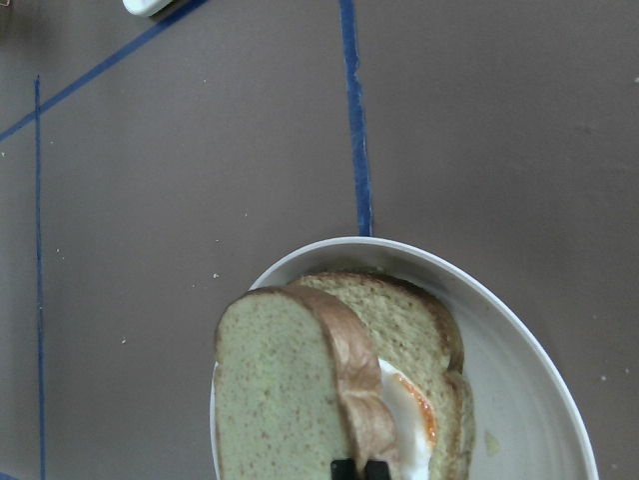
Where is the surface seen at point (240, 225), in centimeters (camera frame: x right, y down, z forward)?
(-5.4, -0.9, 30.8)

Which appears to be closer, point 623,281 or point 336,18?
point 623,281

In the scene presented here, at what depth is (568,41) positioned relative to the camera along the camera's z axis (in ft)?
0.64

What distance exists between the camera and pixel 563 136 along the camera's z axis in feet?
0.64

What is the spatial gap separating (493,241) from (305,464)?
124mm

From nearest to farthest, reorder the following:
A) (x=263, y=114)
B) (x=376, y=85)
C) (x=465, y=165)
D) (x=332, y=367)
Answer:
(x=332, y=367)
(x=465, y=165)
(x=376, y=85)
(x=263, y=114)

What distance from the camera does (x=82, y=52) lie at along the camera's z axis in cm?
44.5

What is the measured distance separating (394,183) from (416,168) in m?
0.01

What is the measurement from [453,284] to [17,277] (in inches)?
19.98

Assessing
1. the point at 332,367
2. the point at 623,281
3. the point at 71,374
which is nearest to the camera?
the point at 332,367

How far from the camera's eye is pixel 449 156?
22.3 centimetres

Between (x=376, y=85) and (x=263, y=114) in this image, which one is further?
(x=263, y=114)

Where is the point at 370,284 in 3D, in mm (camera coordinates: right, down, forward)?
(24, 22, 217)

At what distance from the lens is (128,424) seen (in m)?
0.38

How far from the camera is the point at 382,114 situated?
245 mm

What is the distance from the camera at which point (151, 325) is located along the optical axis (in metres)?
0.36

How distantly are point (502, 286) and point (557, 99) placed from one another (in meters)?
0.08

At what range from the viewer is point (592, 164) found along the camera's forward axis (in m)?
0.19

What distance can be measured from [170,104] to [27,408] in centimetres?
37.3

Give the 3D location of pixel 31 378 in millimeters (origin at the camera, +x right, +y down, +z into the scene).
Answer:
(-307, 149, 488)

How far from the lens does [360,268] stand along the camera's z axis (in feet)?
0.75

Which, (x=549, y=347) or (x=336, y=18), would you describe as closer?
(x=549, y=347)

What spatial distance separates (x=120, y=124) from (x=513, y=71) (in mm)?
324
